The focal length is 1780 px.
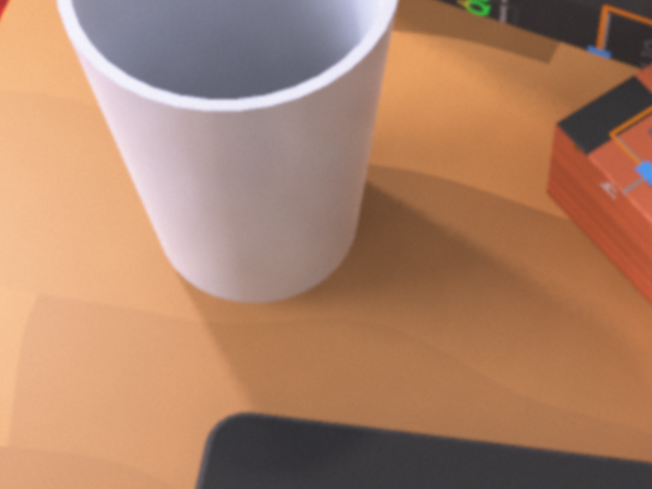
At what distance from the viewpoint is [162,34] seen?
1.580 feet

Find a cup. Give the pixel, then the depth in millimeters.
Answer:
(238, 23), 491 millimeters

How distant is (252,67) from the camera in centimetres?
50.4

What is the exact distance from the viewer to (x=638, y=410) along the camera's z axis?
48.0cm

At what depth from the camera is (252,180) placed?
1.431 ft

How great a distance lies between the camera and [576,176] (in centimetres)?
49.4

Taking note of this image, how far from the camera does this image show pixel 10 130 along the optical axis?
53.6 centimetres

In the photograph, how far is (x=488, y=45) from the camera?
54.8cm
